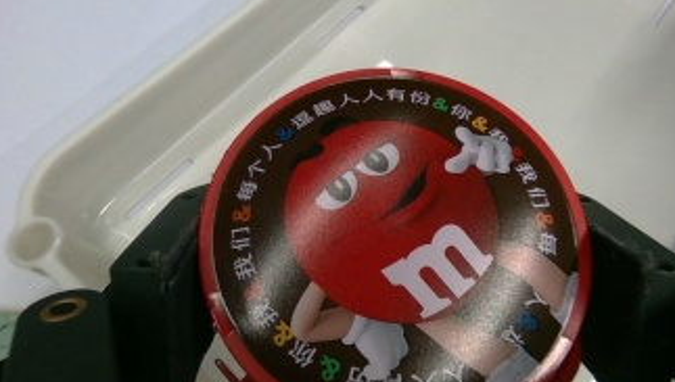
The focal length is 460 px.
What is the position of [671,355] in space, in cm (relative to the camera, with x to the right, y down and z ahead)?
(5.1, 2.5, 6.9)

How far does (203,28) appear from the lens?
226 millimetres

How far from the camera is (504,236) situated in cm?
7.7

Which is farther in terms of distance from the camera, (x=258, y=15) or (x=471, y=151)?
(x=258, y=15)

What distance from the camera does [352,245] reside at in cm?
7.6

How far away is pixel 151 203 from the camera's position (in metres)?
0.185

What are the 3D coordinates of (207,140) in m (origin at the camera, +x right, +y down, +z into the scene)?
(-0.056, -0.022, 0.197)

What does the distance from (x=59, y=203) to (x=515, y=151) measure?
0.147 meters

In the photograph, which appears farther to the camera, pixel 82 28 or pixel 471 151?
pixel 82 28

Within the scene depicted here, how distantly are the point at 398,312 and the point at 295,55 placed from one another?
17.0 cm

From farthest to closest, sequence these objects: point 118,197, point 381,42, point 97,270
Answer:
point 381,42
point 118,197
point 97,270

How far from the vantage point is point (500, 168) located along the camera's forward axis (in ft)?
0.267

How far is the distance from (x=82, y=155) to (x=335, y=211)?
12.0 centimetres

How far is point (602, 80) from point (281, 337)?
20.8cm

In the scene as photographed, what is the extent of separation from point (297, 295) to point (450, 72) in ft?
0.557

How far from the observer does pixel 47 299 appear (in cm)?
6.7

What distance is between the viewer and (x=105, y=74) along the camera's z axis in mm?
214

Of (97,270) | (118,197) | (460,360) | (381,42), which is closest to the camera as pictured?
(460,360)

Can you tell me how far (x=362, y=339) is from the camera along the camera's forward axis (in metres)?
0.070

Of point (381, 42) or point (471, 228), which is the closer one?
point (471, 228)

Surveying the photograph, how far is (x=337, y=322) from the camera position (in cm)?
7.0

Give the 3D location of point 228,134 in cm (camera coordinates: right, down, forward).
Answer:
(-4.8, -2.5, 19.9)

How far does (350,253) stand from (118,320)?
3.7 centimetres
